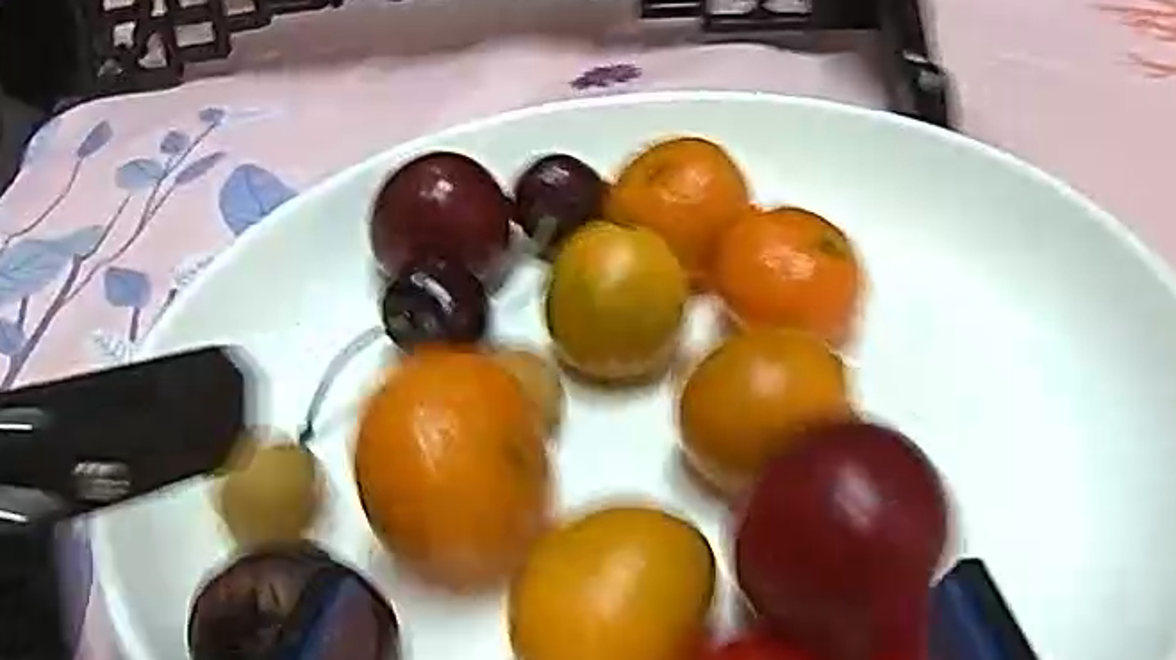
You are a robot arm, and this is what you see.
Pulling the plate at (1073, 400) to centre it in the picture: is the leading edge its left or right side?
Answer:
left
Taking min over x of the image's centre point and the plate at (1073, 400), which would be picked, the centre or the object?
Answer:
the centre
